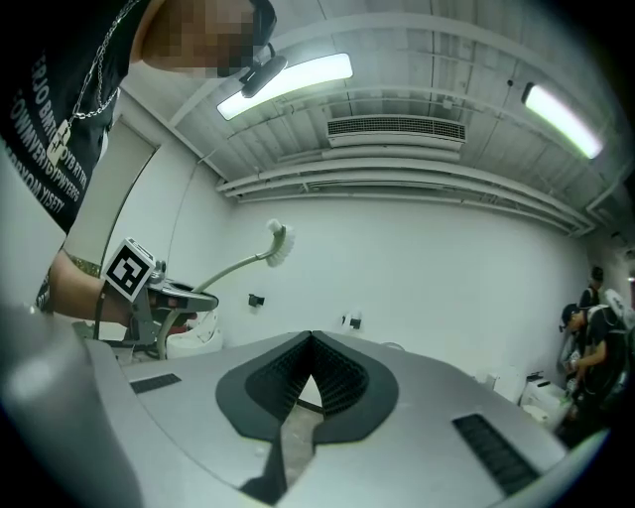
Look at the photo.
Input: Please tell me the depth of point 286,170 as seen from the camera. Reply in plain English.
Output: 1.51 m from the camera.
Input: Can you tell me whether point 386,266 or point 283,221 is closer to the camera? Reply in plain English.
Output: Looks like point 386,266.
Input: Point 373,294 is less than 1.9 m from camera, true? Yes or no?
Output: Yes.
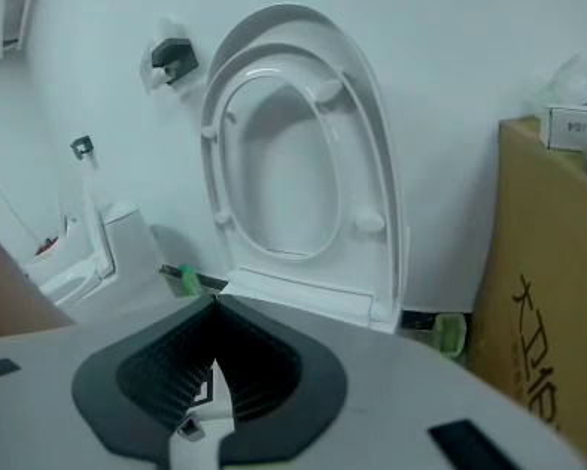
Input: Please tell me the depth of point 283,135 as seen from the camera. Reply in plain English.
Output: 0.39 m from the camera.
Input: Can you tell me whether point 385,142 or point 240,194 is closer to the camera? Reply in plain English.
Output: Looks like point 385,142.
Input: Point 100,311 is less than 2 m from camera, true? Yes or no?
Output: Yes.
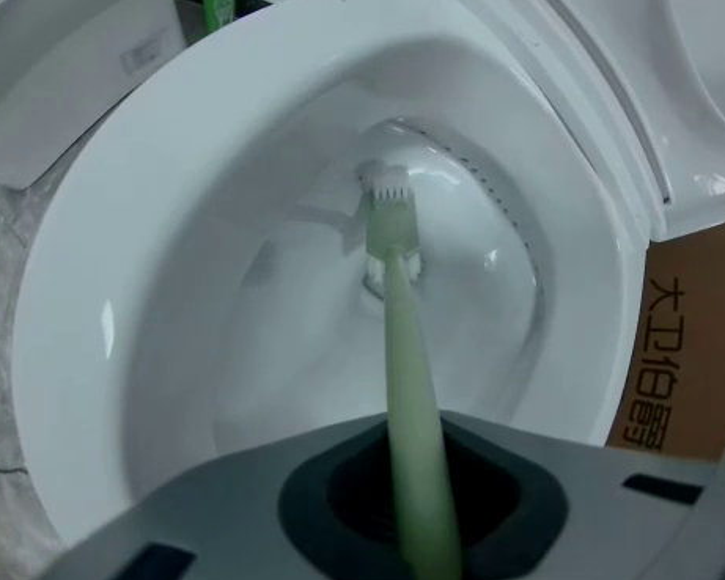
Input: Please tell me the depth of point 510,319 as seen from the camera. Reply in plain English.
Output: 0.25 m from the camera.
Input: Point 596,393 is less than 0.06 m from camera, true? Yes or no?
Output: No.
